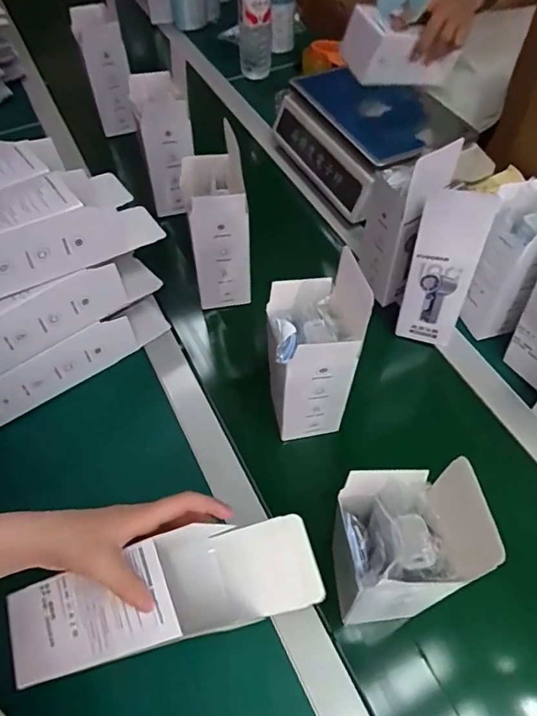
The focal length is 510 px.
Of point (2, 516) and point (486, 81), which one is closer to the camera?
point (2, 516)

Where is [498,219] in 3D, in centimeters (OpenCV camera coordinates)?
(26.4, -15.9, 57.2)

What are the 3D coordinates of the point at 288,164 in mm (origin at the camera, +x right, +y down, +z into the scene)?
(38, -362, 945)

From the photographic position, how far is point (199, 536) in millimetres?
432

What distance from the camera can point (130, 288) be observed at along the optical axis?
0.641 meters

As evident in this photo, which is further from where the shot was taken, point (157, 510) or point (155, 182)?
point (155, 182)

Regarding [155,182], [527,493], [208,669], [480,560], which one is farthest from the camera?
[155,182]

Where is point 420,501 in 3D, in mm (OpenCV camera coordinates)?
(117, 110, 390)

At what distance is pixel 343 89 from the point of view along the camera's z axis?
33.15 inches

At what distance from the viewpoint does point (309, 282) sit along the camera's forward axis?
49.8 cm

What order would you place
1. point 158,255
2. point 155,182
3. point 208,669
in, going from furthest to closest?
point 158,255 > point 155,182 > point 208,669

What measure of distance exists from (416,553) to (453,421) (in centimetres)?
42.9

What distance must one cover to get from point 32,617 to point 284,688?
0.832 ft

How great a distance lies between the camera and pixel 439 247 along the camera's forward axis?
0.544 meters

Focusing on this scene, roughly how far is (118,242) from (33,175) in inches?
4.46

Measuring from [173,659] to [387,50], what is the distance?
79.1cm

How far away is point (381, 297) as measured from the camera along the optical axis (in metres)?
0.695

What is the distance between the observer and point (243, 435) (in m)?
0.903

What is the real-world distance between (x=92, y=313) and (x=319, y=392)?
290mm

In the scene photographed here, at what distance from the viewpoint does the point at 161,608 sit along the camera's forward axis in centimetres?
37.3

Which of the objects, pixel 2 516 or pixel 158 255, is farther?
pixel 158 255

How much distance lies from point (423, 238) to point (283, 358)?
0.211 meters

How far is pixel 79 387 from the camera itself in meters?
0.656
